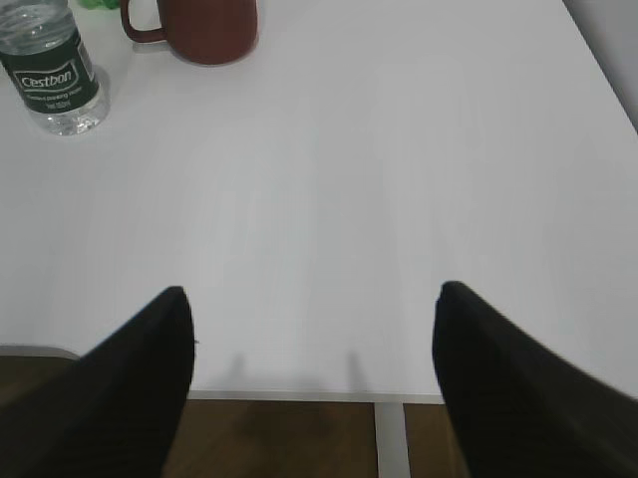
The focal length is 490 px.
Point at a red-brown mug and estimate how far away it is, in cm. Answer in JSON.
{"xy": [200, 27], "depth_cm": 40.7}
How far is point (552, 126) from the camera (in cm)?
39.6
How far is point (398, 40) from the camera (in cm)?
45.9
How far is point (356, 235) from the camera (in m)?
0.335
